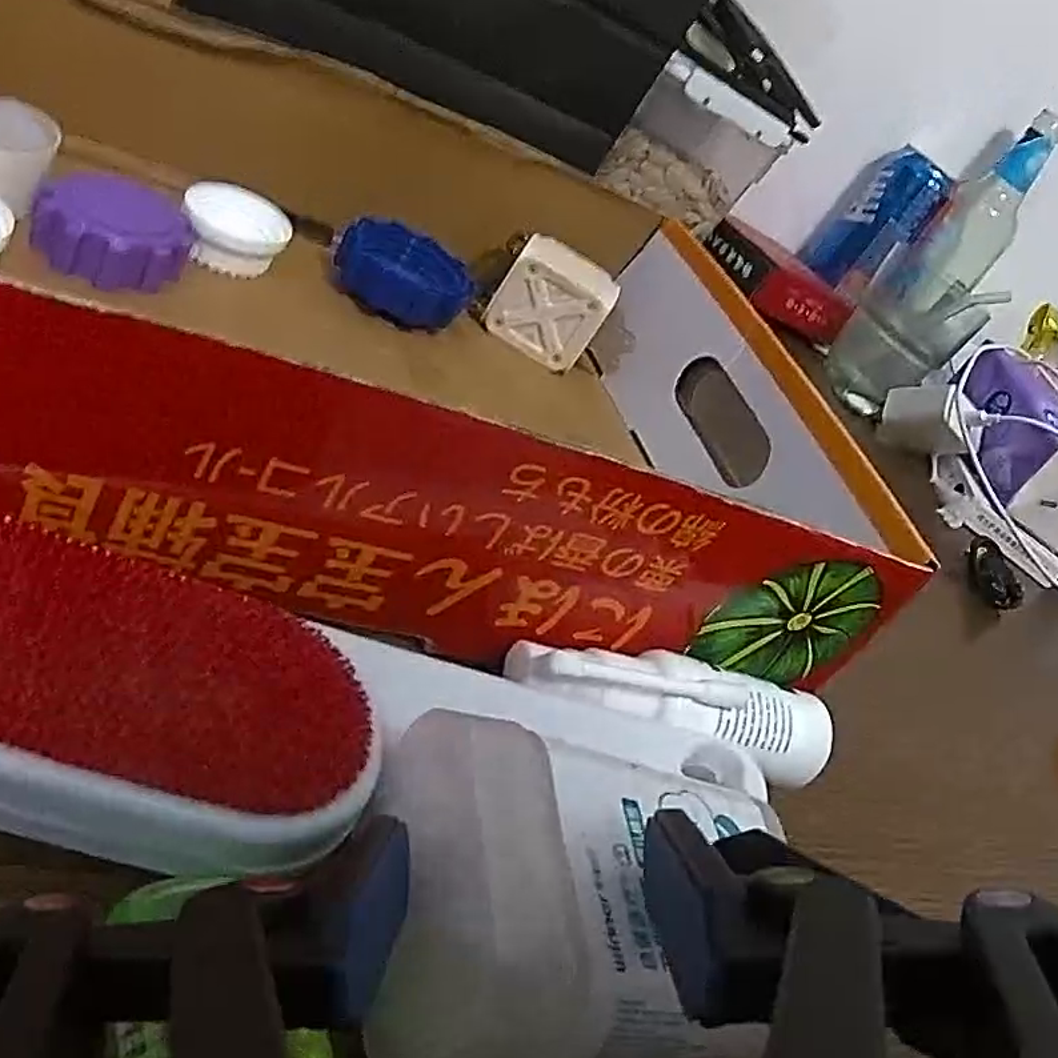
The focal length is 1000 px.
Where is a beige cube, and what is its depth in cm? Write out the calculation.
Position in the image: (546, 317)
Edges: (519, 353), (580, 254)
Apparent size = √((580 - 519)² + (353 - 254)²) = 116 px
Actual size ≈ 4.8 cm
Depth = focal length × actual size / apparent size = 1000 × 4.8 / 116 = 41.4 cm
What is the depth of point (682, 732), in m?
0.24
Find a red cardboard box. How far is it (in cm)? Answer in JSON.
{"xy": [216, 491], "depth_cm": 18.4}
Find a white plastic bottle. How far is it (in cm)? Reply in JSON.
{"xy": [523, 906], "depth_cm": 14.2}
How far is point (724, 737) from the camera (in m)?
0.24
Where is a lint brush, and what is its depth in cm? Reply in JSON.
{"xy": [29, 652], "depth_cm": 14.9}
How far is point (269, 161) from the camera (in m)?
0.35
